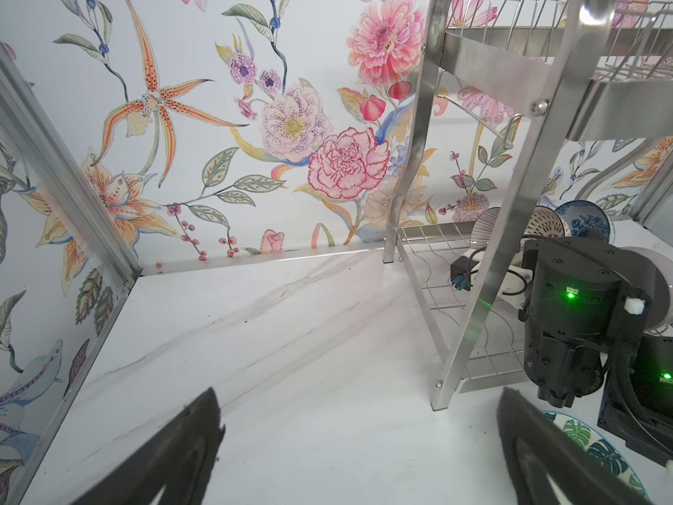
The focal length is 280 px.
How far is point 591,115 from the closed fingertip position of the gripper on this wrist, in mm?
187

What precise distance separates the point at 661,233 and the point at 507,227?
2.701 ft

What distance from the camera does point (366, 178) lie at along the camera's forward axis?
556 millimetres

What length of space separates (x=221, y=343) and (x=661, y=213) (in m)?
1.023

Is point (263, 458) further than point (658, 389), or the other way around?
point (263, 458)

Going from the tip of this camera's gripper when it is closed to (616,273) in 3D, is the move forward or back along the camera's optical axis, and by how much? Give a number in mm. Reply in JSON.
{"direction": "forward", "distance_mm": 89}

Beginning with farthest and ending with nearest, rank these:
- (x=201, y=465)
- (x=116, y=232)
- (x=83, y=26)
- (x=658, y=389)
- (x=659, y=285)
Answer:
(x=116, y=232) > (x=83, y=26) > (x=659, y=285) > (x=658, y=389) > (x=201, y=465)

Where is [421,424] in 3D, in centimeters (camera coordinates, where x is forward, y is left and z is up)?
(35.6, -11.0, -20.4)

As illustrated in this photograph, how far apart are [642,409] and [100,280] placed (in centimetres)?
73.7

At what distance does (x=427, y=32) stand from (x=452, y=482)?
0.456m

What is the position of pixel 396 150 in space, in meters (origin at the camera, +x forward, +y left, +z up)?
(0.532, -0.118, 0.183)

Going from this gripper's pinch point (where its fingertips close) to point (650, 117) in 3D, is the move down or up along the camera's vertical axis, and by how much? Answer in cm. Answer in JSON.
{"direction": "up", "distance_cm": 12.1}

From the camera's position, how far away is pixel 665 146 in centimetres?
57.7

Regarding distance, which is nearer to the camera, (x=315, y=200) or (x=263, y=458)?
(x=263, y=458)

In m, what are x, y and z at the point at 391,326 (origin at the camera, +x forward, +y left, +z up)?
(0.460, -0.093, -0.113)

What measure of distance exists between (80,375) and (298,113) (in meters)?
0.524

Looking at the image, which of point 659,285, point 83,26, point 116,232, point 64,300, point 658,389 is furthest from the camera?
point 116,232

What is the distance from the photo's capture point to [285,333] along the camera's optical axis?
462mm

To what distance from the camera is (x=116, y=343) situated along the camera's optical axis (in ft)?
1.523

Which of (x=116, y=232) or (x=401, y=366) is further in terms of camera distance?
(x=116, y=232)

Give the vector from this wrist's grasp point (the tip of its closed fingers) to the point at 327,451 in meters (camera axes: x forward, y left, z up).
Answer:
(0.249, 0.016, -0.172)

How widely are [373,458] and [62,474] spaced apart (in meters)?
0.348

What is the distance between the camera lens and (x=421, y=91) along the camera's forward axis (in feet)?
1.035

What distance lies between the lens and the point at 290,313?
0.488m

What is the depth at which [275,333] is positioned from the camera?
461 millimetres

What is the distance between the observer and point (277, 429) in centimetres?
36.4

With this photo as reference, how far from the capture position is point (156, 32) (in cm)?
38.9
